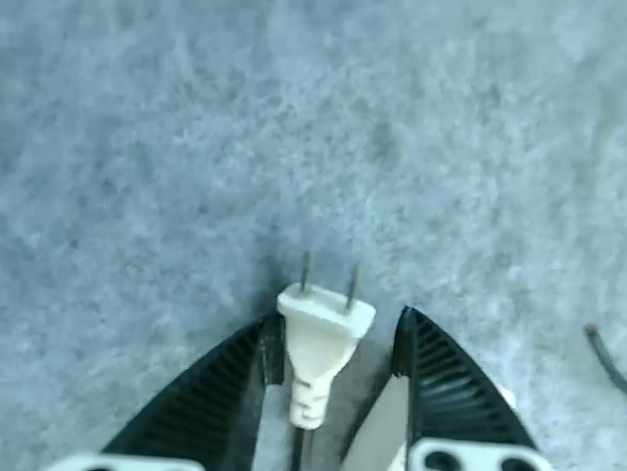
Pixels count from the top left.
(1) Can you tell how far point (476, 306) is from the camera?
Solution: 14.0 cm.
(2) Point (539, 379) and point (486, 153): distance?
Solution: 8.1 cm.
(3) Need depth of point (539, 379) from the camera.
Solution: 15.3 cm.
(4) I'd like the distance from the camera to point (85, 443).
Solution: 11.2 cm.
